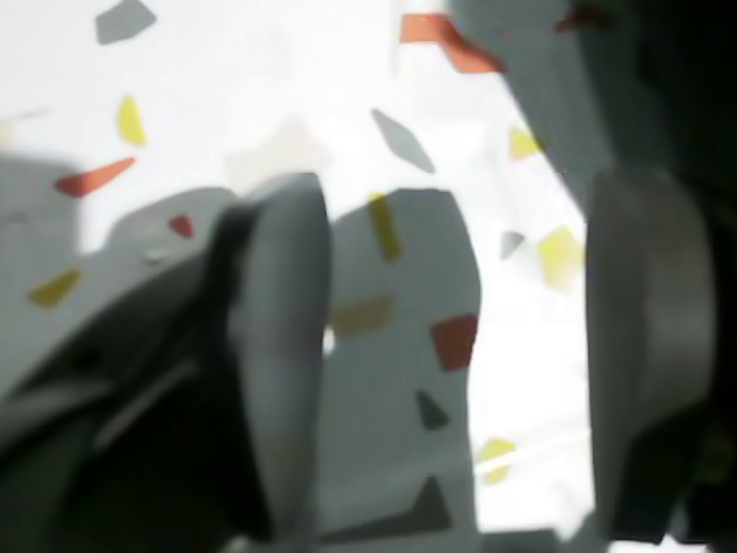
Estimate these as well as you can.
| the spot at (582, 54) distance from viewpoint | 16.4 cm |
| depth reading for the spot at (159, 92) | 16.0 cm |
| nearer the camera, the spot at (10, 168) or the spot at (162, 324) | the spot at (162, 324) |
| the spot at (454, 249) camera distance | 16.0 cm |
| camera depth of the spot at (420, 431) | 15.7 cm |
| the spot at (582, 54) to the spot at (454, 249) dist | 4.6 cm |
